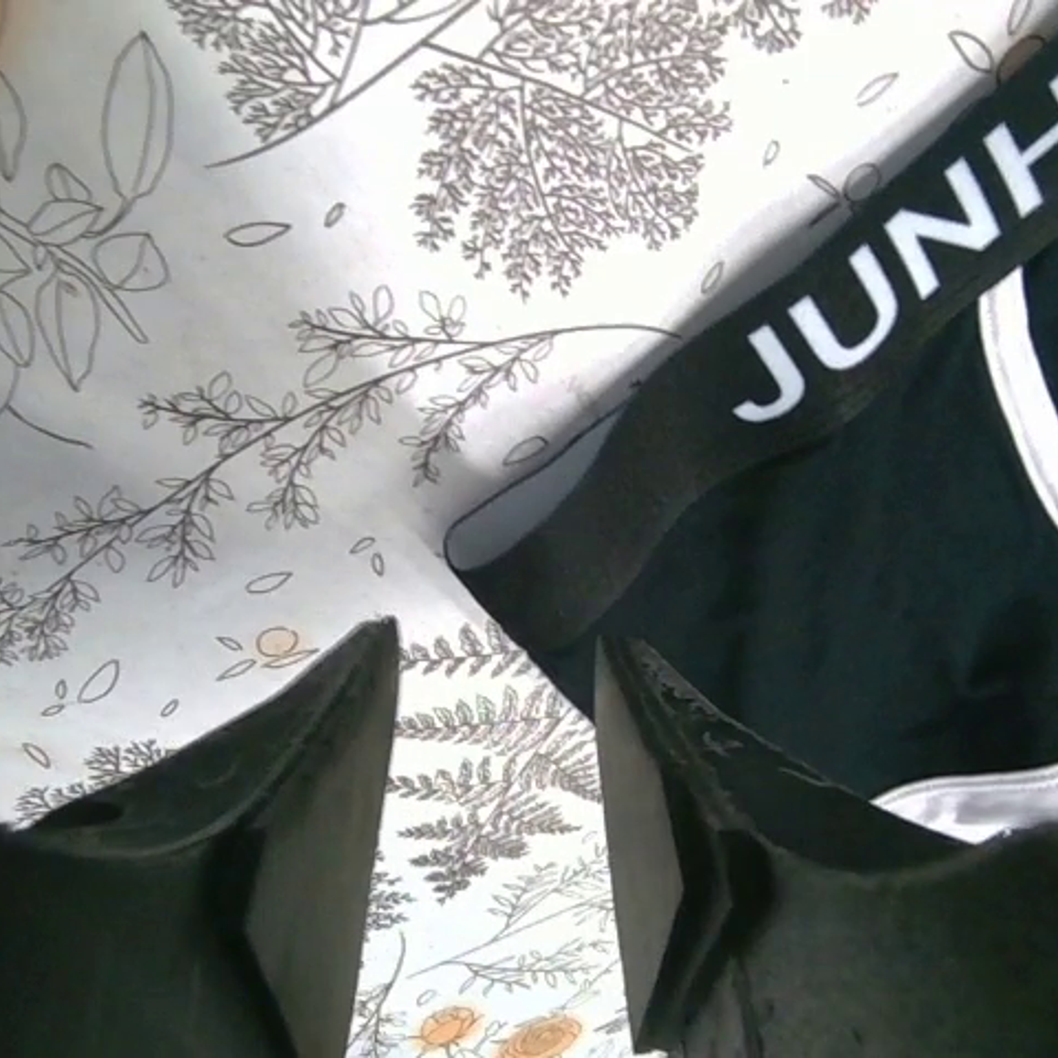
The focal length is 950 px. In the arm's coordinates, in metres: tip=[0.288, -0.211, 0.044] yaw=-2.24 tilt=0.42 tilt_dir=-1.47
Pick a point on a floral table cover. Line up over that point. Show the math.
Floral table cover: at (148, 285)
Where the gripper would land: (446, 543)
Offset right in the image ≈ -0.042 m
Offset up in the image ≈ 0.053 m
Image right, in the arm's axes = (cos(yaw), sin(yaw)) = (cos(-2.24), sin(-2.24)) = (-0.620, -0.784)
Image up, in the arm's axes = (-sin(yaw), cos(yaw)) = (0.784, -0.620)
Move = offset right × image right + offset up × image up = -0.042 × (-0.620, -0.784) + 0.053 × (0.784, -0.620) = (0.068, 0.000) m
Goal = tip + move = (0.288, -0.211) + (0.068, 0.000) = (0.356, -0.211) m
Distance to move = √(0.068² + 0.000²) = 0.068 m
Lined up already (within 0.02 m)? 0.068 ≥ 0.02, so no
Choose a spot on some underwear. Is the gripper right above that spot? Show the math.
Underwear: at (973, 501)
Where the gripper would land: (446, 543)
Offset right in the image ≈ 0.116 m
Offset up in the image ≈ -0.008 m, after correcting for the viewing angle (in raw pixels, the point is above the landing spot)
Image right, in the arm's axes = (cos(yaw), sin(yaw)) = (cos(-2.24), sin(-2.24)) = (-0.620, -0.784)
Image up, in the arm's axes = (-sin(yaw), cos(yaw)) = (0.784, -0.620)
Move = offset right × image right + offset up × image up = 0.116 × (-0.620, -0.784) + (-0.008) × (0.784, -0.620) = (-0.078, -0.086) m
Goal = tip + move = (0.288, -0.211) + (-0.078, -0.086) = (0.210, -0.297) m
Distance to move = √((-0.078)² + (-0.086)²) = 0.116 m
Lined up (within 0.02 m)? 0.116 ≥ 0.02, so no
